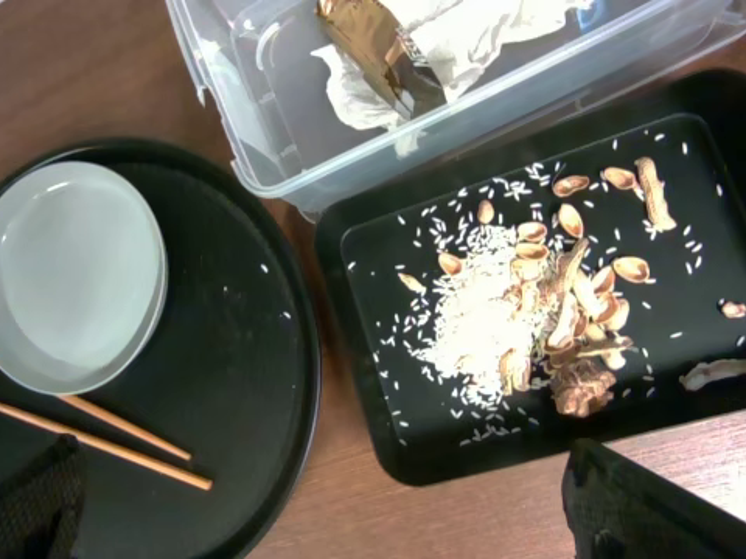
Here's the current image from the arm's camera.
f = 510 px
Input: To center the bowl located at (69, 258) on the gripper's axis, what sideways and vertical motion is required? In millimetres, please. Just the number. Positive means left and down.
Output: (215, 89)
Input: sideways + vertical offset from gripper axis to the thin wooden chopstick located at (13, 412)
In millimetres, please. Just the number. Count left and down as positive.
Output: (263, 207)
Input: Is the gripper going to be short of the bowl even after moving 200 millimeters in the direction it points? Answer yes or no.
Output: Yes.
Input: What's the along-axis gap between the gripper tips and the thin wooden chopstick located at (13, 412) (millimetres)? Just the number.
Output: 264
